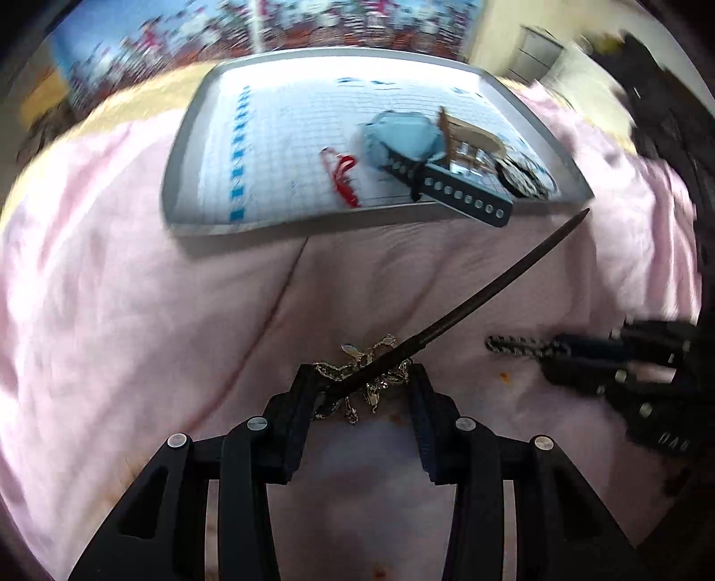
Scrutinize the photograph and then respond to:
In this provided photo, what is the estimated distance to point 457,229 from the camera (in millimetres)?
167

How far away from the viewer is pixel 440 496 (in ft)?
0.348

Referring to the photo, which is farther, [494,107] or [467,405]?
[494,107]

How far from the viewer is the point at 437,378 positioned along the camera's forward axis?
0.414 feet

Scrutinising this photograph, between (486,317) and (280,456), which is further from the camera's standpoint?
(486,317)

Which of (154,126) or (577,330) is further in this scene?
(154,126)

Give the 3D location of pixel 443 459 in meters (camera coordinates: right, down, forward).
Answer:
(0.024, 0.045, 0.067)

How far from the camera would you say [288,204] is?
0.164 metres

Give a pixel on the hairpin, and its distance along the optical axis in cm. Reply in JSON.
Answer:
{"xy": [463, 310], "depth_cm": 11.8}

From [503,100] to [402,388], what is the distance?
1.187ft

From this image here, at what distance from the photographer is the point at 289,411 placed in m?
0.084

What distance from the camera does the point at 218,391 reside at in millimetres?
107

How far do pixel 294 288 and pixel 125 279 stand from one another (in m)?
0.111

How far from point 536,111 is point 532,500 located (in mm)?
396

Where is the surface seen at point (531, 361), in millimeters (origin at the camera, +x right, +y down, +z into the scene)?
(99, 35, 133)

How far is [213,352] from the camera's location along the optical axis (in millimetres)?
118

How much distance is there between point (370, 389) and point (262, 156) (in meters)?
0.174

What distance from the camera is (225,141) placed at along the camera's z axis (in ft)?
0.578
